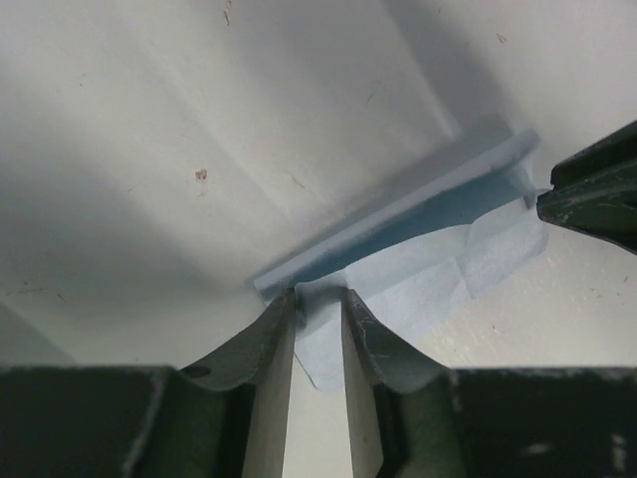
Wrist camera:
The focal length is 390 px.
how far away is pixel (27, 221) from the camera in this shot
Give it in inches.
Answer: 5.1in, roughly.
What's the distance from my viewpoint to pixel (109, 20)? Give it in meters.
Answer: 0.127m.
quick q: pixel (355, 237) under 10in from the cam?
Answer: Yes.
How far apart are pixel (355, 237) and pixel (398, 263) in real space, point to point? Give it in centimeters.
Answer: That's roughly 2.3cm.
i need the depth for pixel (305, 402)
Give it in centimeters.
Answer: Estimated at 17.2cm.
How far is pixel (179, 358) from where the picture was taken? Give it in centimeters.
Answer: The camera is 15.2cm from pixel (179, 358).
